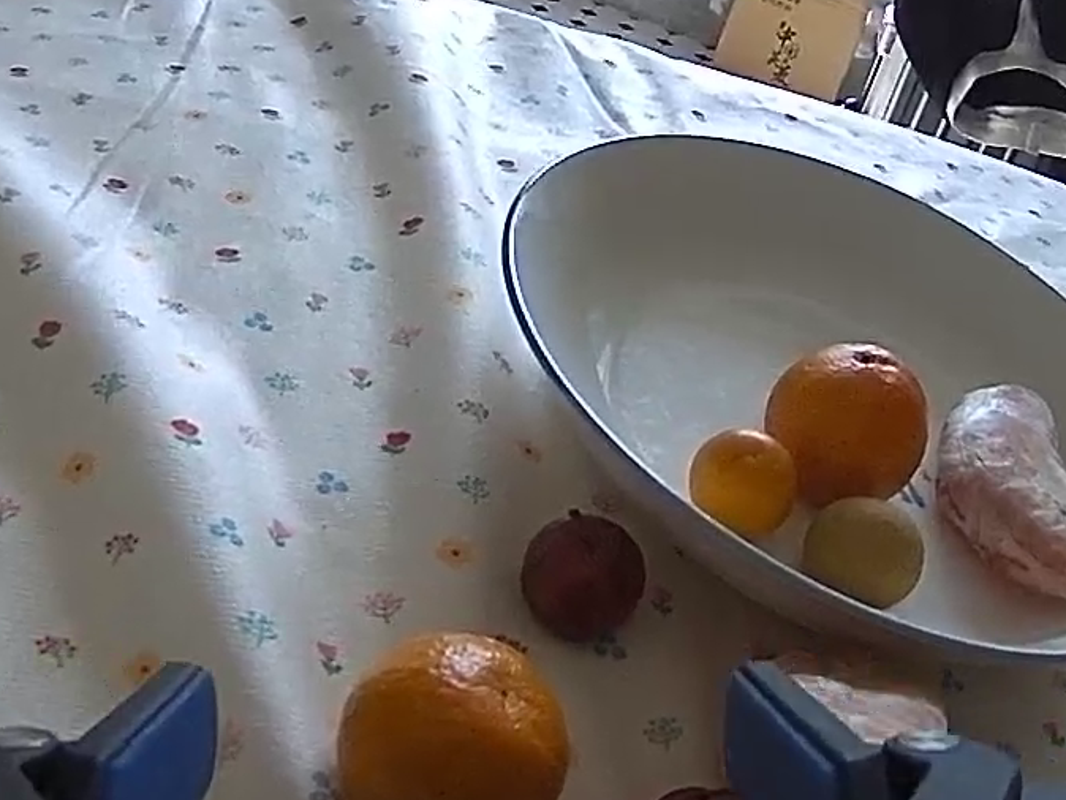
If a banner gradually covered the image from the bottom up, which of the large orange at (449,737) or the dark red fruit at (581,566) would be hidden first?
The large orange

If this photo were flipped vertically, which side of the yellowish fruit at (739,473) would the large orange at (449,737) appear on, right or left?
Left

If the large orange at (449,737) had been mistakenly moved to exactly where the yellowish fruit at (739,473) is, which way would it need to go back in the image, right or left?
Left

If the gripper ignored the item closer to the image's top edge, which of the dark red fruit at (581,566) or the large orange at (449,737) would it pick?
The large orange

